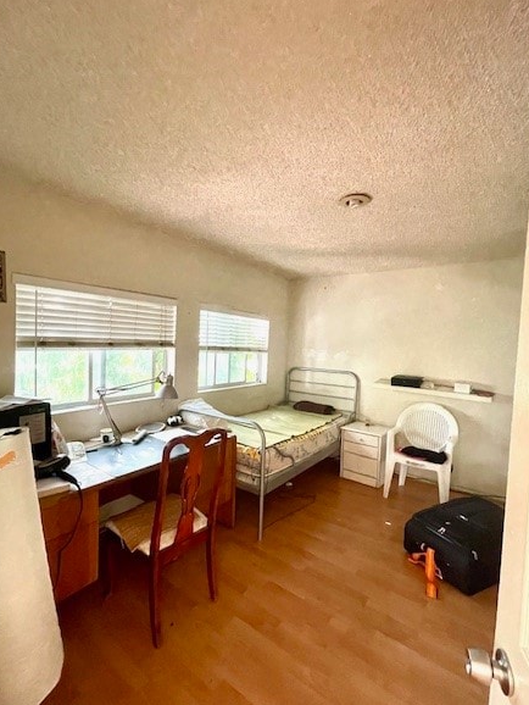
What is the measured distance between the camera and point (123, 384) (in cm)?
241

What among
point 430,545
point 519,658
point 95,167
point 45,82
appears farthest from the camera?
point 430,545

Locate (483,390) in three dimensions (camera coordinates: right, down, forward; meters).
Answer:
(2.18, 0.39, 3.00)

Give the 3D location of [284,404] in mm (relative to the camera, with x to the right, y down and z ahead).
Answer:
(279, 712, 4133)

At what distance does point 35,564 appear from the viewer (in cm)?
111

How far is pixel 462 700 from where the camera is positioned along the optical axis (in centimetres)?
122

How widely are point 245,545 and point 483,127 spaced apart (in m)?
2.67

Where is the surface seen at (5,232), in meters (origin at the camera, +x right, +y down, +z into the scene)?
(-1.47, -0.68, 1.76)

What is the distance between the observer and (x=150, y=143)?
1.42 m

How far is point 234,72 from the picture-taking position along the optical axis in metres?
1.03

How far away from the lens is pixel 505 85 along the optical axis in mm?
1024

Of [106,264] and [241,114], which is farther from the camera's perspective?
[106,264]

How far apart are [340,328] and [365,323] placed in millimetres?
305

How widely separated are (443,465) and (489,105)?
8.43 feet

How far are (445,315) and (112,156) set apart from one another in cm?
319

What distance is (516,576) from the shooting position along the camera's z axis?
55cm

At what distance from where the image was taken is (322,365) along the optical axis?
398cm

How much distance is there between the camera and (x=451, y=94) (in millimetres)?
1070

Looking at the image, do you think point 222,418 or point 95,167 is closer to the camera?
point 95,167

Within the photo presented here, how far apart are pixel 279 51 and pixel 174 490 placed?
7.88 ft

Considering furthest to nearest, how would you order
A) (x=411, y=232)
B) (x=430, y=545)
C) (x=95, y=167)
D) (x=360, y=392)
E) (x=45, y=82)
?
(x=360, y=392), (x=411, y=232), (x=430, y=545), (x=95, y=167), (x=45, y=82)

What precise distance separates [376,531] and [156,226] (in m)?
2.98

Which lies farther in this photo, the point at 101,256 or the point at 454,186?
the point at 101,256
